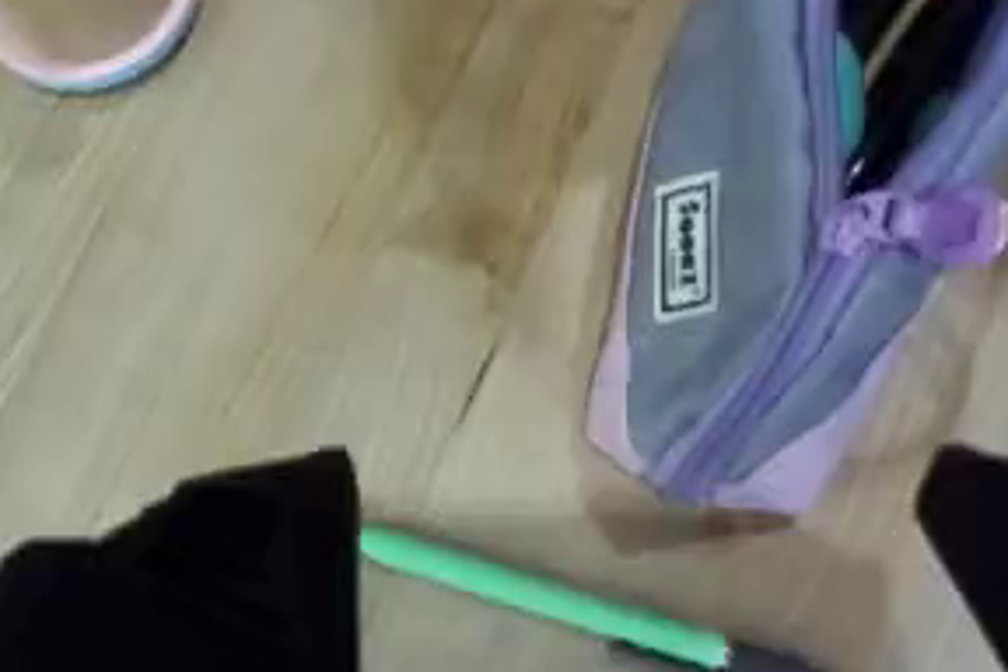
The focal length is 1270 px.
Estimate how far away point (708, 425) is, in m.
0.326
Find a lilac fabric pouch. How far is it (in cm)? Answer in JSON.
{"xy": [785, 271], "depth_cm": 30.9}
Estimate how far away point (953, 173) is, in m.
0.306
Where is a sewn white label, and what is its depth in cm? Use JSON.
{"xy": [684, 194], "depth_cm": 35.3}
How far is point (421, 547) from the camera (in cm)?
38.0
